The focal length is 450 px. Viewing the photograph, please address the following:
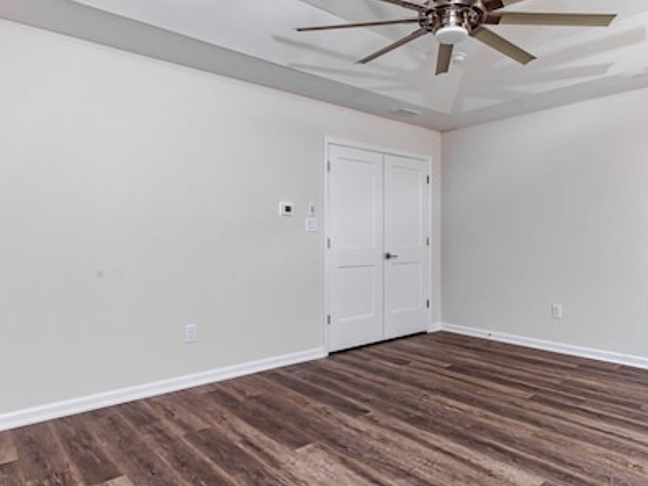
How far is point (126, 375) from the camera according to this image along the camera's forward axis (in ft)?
11.1

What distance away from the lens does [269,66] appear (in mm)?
3550

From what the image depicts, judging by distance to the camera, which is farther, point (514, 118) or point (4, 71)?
point (514, 118)

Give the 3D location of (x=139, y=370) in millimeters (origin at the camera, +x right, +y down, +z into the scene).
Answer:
(-1318, 933, 3429)

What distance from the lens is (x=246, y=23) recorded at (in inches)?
124

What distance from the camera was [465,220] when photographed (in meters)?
5.11

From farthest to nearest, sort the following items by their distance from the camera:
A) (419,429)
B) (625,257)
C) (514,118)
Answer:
(514,118) > (625,257) > (419,429)

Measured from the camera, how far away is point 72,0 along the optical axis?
2.72 metres

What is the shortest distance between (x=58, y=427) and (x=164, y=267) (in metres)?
1.21

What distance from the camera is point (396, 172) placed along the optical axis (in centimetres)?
498

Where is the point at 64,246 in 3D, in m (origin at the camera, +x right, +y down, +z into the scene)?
(-1.69, 0.02, 3.18)

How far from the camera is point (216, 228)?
3798 mm

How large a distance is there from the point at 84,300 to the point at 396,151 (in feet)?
10.9

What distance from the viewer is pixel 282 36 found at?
332 centimetres

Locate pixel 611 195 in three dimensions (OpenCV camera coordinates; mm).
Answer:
(2665, -443, 3835)

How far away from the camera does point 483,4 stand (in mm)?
2098

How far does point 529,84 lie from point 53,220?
152 inches

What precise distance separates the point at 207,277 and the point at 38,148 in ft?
4.62

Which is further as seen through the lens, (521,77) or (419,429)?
(521,77)

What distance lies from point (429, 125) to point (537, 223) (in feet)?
5.49

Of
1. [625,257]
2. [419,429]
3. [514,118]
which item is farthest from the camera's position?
[514,118]

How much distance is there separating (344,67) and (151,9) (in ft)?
4.83
